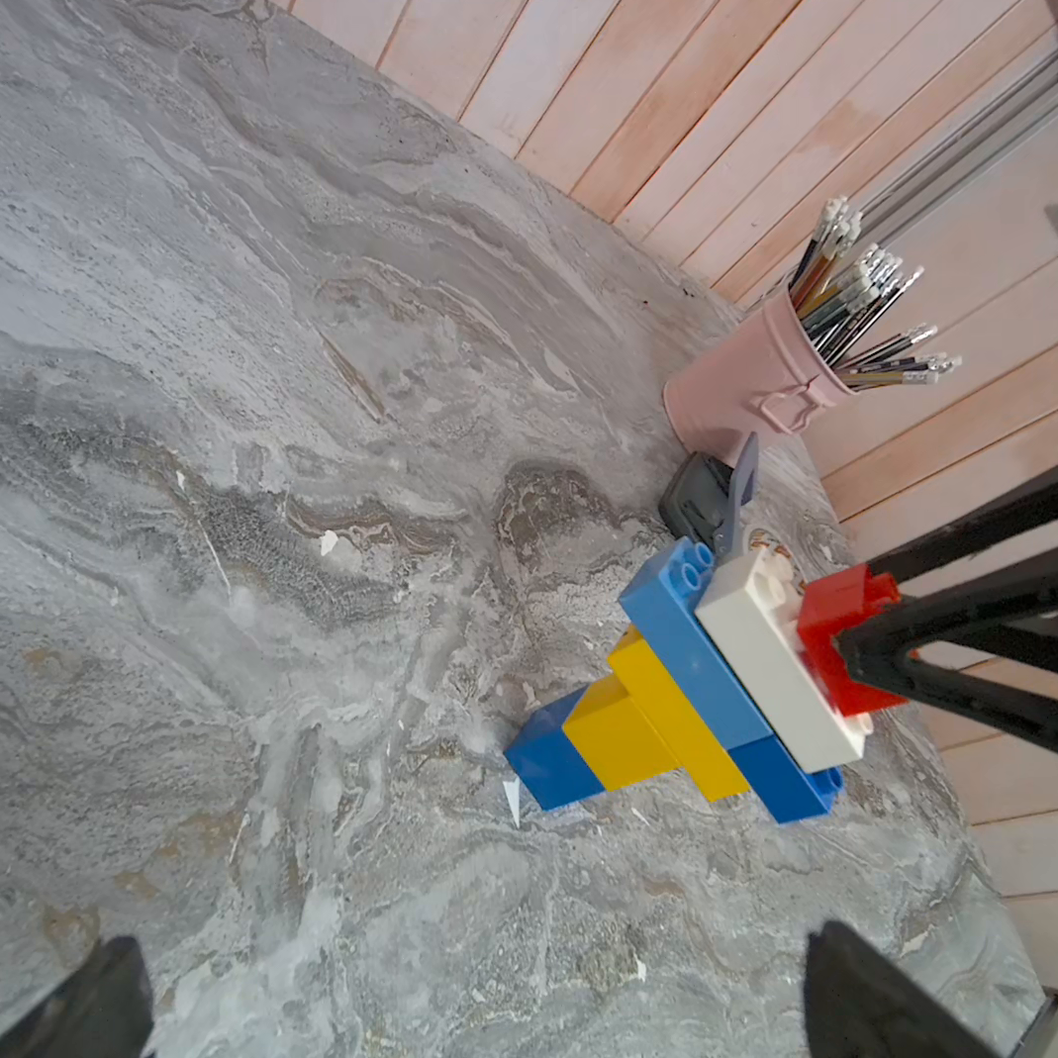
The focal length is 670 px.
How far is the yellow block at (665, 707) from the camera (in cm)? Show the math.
Physical size ~ 6.3 cm
Endpoints: (618, 643), (730, 795)
Size in the image = sqrt((730 - 618)**2 + (795 - 643)**2) = 189 px
Depth = focal length * physical size / size in the image = 670 * 6.3 / 189 = 22.3 cm
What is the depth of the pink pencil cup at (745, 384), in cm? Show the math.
Physical size ~ 8.1 cm
Endpoints: (718, 345), (782, 438)
Size in the image = sqrt((782 - 718)**2 + (438 - 345)**2) = 113 px
Depth = focal length * physical size / size in the image = 670 * 8.1 / 113 = 48.0 cm
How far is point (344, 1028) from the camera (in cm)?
21.1
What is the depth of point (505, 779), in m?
0.289
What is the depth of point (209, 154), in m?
0.332
